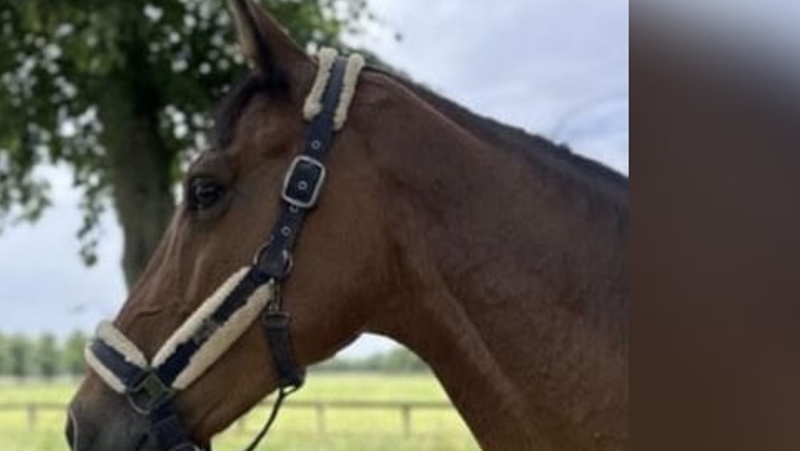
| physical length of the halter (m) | 0.54 |
